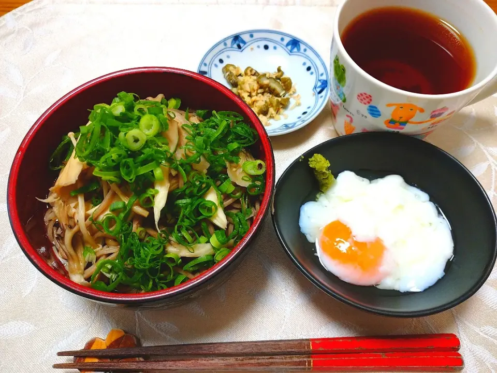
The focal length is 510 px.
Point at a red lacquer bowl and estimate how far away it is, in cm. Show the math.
Position in the image: (73, 117)
Opposite edges: (9, 210), (260, 121)
Apparent span = √((260 - 9)² + (210 - 121)²) = 266 px
Real span ≈ 14.5 cm
Depth = focal length × real span / apparent span = 510 × 14.5 / 266 = 27.8 cm
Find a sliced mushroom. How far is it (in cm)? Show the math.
Position in the image: (161, 195)
Opposite edges: (157, 230), (165, 167)
Apparent span = √((165 - 157)² + (230 - 167)²) = 64 px
Real span ≈ 3.2 cm
Depth = focal length × real span / apparent span = 510 × 3.2 / 64 = 25.5 cm
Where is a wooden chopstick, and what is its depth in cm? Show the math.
Position in the image: (283, 346)
Opposite edges: (60, 355), (457, 343)
Apparent span = √((457 - 60)² + (355 - 343)²) = 397 px
Real span ≈ 21.6 cm
Depth = focal length × real span / apparent span = 510 × 21.6 / 397 = 27.7 cm
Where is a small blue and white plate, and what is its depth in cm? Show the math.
Position in the image: (268, 60)
Opposite edges: (220, 41), (327, 100)
Apparent span = √((327 - 220)² + (100 - 41)²) = 122 px
Real span ≈ 8.9 cm
Depth = focal length × real span / apparent span = 510 × 8.9 / 122 = 37.2 cm
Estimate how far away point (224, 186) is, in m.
0.275
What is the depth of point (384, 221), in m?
0.305
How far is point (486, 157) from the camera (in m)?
0.348
